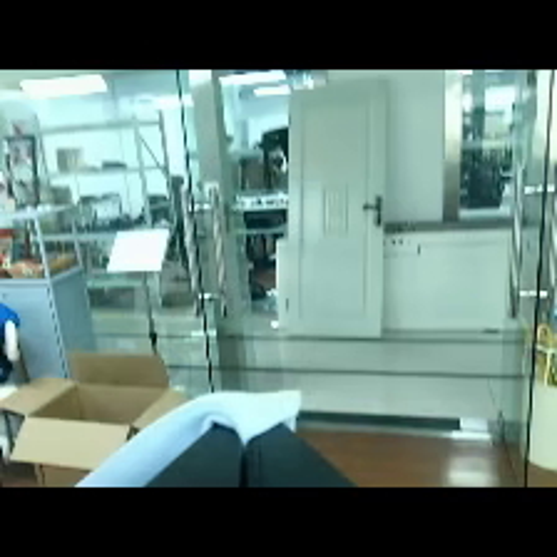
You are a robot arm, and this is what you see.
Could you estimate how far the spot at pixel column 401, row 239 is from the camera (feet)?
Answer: About 13.4 ft.
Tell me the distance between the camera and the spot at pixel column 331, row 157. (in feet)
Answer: About 12.9 ft.
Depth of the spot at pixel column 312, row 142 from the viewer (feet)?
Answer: About 12.9 ft.
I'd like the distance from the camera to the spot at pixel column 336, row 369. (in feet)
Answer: About 13.9 ft.
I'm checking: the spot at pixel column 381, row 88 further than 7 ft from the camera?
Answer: Yes.
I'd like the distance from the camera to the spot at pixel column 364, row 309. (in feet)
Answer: About 13.8 ft.
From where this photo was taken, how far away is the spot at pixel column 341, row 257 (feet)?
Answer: About 13.5 ft.
